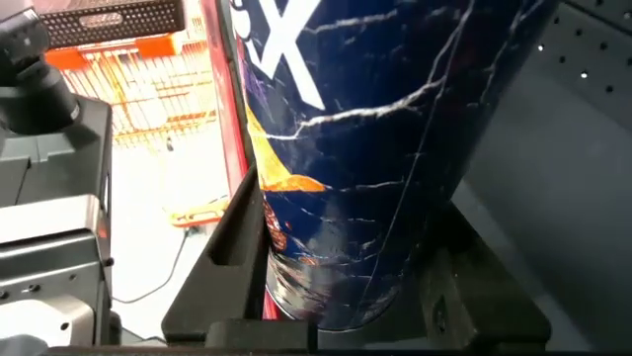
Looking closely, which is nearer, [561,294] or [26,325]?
[561,294]

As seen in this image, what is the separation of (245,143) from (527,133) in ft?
0.792

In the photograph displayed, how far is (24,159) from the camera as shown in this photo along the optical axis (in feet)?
1.229

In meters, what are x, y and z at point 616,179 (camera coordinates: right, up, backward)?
(0.227, -0.001, -0.240)

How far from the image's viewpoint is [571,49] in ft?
0.955

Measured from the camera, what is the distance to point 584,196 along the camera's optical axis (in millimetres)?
234

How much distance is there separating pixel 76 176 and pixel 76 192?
2.4 cm

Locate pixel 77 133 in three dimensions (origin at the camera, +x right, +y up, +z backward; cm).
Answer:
(-30.5, 5.7, -41.2)

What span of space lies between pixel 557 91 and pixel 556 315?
0.216 m

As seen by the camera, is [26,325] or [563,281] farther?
[26,325]

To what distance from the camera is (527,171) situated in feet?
0.825

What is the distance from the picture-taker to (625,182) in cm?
23.8

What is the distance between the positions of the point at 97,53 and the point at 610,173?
0.798 meters

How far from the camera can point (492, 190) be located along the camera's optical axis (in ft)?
0.791

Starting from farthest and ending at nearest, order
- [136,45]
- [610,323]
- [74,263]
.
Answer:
[136,45], [74,263], [610,323]

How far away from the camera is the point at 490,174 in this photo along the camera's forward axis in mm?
251

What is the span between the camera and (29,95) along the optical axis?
367mm

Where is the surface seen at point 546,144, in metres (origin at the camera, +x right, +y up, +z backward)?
(0.193, 0.027, -0.266)

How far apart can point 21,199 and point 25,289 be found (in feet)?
0.319

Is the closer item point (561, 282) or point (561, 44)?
point (561, 282)

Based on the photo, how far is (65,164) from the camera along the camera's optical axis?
1.257 ft

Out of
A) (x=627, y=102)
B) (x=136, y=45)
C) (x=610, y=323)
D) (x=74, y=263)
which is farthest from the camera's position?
(x=136, y=45)

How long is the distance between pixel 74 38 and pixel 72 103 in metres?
0.254
